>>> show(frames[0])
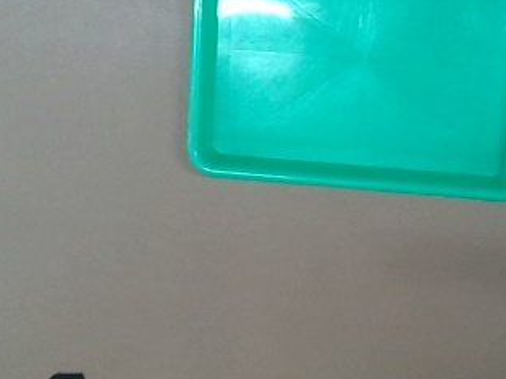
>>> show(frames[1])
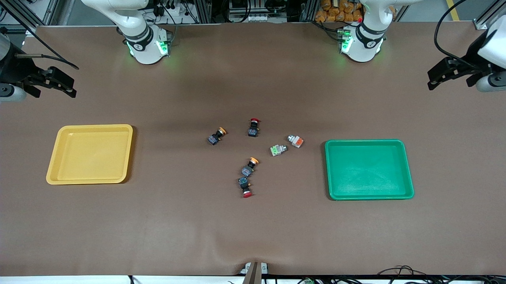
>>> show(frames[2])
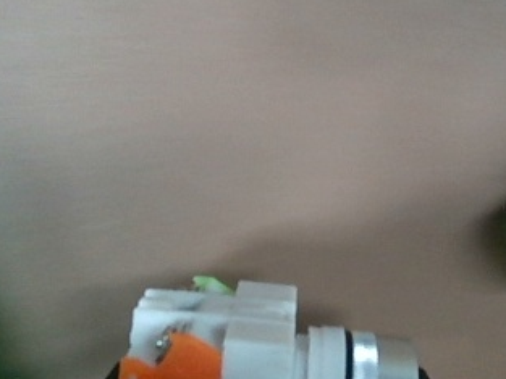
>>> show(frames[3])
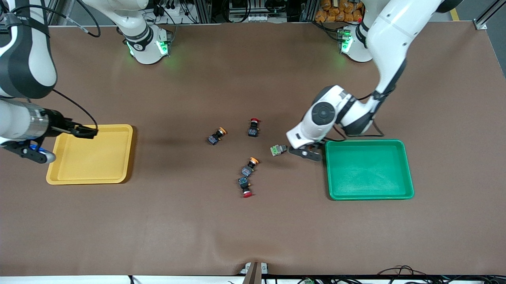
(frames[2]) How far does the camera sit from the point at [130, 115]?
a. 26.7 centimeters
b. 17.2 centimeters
b

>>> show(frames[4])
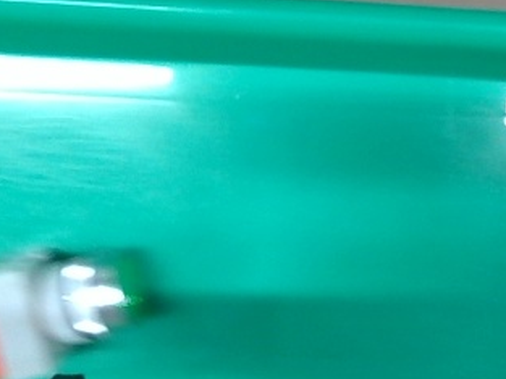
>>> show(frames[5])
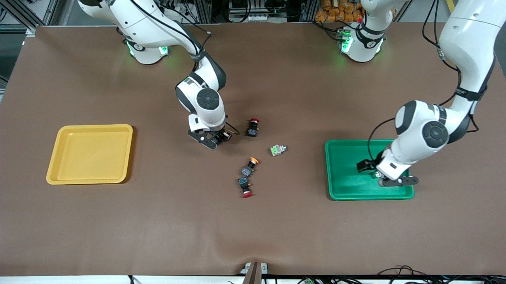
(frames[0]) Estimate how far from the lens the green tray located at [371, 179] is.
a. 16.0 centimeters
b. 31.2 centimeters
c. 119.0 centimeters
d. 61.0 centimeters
d

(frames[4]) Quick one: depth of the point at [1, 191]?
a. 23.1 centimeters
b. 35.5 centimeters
a

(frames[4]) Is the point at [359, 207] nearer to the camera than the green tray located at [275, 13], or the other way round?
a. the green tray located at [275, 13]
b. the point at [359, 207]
a

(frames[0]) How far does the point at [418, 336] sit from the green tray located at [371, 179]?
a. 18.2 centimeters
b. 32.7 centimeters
a

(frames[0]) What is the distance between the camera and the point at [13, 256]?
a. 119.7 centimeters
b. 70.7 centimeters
b

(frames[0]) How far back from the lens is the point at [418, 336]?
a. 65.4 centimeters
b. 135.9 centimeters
a

